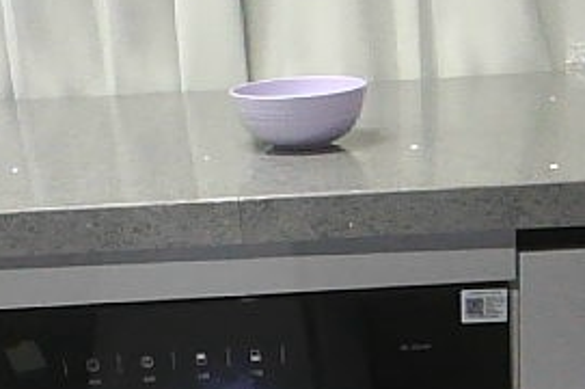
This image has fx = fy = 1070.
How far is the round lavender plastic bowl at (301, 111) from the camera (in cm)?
100.8
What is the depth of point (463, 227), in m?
0.869
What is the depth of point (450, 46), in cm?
146.9
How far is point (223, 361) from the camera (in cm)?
93.0
